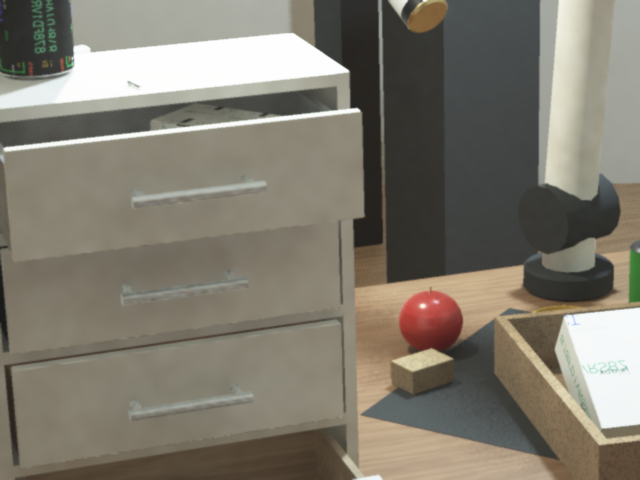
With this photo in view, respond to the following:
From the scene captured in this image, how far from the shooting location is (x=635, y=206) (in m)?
5.140

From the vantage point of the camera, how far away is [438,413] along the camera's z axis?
2.180 m

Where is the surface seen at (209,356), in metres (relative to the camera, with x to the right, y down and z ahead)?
(-0.107, 0.113, 1.796)

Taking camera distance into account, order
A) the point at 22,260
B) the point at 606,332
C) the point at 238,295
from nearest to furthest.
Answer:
1. the point at 22,260
2. the point at 238,295
3. the point at 606,332

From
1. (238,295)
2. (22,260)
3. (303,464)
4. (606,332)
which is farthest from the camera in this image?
(606,332)

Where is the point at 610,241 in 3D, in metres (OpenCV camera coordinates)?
(0.764, 0.004, 4.865)

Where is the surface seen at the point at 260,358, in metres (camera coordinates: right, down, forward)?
(-0.058, 0.116, 1.813)

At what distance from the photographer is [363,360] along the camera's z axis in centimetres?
234.2

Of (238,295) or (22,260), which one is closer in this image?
(22,260)

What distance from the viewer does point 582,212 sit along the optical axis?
2.486m

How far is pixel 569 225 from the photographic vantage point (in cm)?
247.2

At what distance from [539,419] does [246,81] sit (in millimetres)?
607

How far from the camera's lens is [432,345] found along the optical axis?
7.646ft

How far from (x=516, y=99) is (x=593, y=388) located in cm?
150.7

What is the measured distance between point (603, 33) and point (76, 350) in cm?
95.7

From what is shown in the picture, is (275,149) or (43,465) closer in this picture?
(275,149)

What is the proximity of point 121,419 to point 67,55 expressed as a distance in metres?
0.355

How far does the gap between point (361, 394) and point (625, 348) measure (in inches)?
13.60

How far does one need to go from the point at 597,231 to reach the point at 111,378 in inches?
37.58

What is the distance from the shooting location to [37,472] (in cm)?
178.9

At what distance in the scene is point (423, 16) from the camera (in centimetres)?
265.5

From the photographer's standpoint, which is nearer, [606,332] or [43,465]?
[43,465]

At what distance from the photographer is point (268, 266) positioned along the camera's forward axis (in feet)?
5.860
